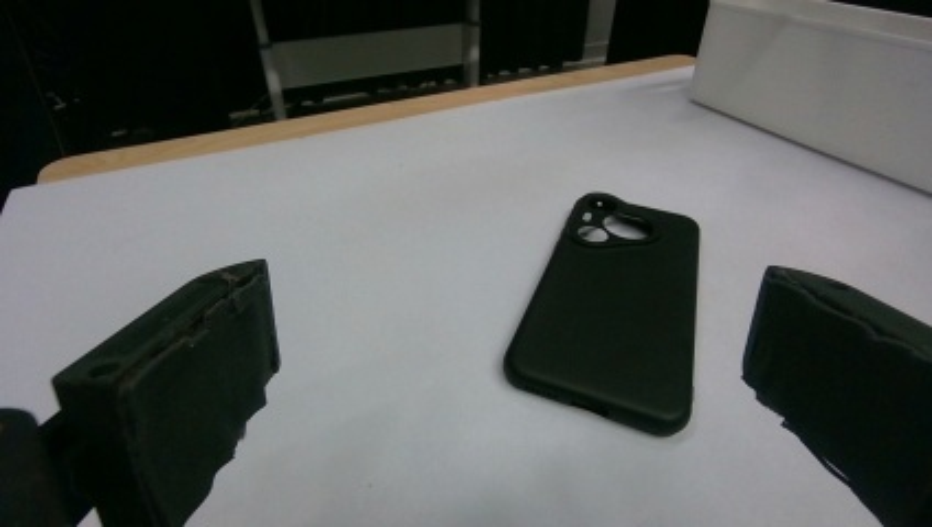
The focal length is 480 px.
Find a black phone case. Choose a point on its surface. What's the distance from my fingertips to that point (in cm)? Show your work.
Where the fingertips would meet: pixel (506, 295), depth ≈ 11.4 cm
Black phone case: pixel (601, 350), depth ≈ 20.9 cm
Ahead = object depth - fingertip depth = 20.9 - 11.4 = 9.5 cm
Right of the fingertips ≈ 5.0 cm
Down from the fingertips ≈ 3.0 cm
Total distance = √(ahead² + right² + down²) = √(9.5² + 5.0² + 3.0²) = 11.1 cm
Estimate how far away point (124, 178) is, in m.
0.341
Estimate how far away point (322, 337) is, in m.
0.225
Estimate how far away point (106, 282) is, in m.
0.252
